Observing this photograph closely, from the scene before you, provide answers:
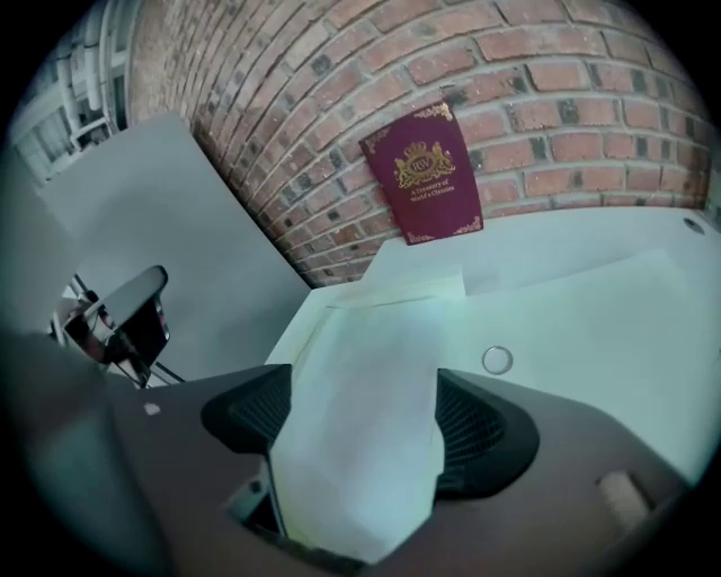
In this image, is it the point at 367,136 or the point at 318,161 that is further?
the point at 318,161

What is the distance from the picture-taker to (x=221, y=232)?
15.50 inches

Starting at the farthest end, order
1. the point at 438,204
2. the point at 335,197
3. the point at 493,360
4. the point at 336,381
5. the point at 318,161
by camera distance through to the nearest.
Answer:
the point at 335,197 > the point at 318,161 > the point at 438,204 > the point at 336,381 > the point at 493,360

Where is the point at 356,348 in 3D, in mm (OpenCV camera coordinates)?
(-8, 83, 215)

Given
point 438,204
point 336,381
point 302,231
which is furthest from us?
point 302,231

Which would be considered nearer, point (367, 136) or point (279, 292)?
point (367, 136)

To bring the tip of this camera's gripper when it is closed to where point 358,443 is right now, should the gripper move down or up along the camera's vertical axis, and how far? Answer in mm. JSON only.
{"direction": "down", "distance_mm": 98}

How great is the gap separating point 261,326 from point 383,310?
0.428 metres

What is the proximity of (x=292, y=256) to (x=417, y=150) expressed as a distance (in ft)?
1.922

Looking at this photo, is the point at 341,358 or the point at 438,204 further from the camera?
the point at 438,204

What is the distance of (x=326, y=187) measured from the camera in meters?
0.378

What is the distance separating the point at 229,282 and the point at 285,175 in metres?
0.335

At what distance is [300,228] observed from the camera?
0.517 meters

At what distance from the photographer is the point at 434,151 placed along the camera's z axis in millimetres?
206

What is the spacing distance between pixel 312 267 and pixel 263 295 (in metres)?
0.230

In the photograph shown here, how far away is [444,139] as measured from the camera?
7.36 inches

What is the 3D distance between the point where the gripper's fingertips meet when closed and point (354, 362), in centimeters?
10.5

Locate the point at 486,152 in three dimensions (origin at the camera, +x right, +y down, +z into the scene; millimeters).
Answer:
(205, -221, 201)

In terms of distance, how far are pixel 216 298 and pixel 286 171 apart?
0.387 meters

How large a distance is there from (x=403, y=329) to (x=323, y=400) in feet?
0.430

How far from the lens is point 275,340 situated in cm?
50.7

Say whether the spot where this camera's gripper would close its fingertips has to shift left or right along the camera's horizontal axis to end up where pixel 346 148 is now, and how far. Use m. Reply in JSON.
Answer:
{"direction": "left", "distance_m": 0.026}

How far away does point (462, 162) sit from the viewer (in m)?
0.201

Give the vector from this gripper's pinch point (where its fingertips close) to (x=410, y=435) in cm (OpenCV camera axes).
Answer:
(4.9, 7.7, 1.0)

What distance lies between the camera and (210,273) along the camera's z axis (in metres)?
0.367

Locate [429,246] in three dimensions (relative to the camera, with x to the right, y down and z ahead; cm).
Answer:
(13.0, -7.7, 31.2)

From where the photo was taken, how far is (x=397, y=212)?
30.5cm
